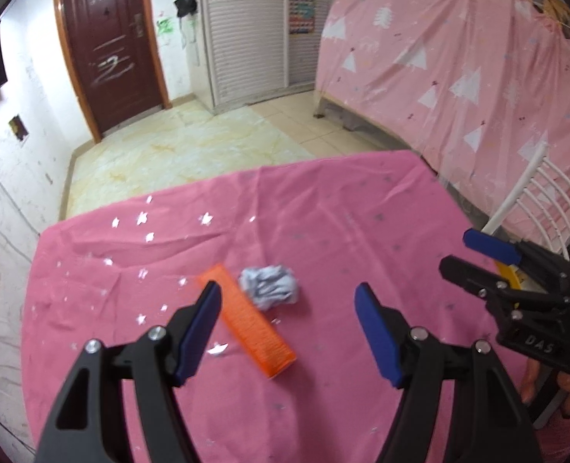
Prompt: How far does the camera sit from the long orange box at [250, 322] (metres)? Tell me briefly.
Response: 0.152 m, roughly.

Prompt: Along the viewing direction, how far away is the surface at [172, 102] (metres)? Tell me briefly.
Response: I'd say 2.046 m.

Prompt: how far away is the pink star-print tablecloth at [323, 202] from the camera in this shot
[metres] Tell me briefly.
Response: 0.247 m, roughly.

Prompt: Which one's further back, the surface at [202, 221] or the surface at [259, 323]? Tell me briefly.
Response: The surface at [202, 221] is the more distant one.

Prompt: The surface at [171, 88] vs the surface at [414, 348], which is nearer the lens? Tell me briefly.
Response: The surface at [414, 348], it seems.

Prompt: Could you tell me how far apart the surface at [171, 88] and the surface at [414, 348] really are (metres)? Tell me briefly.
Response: Somewhere around 2.702 m.

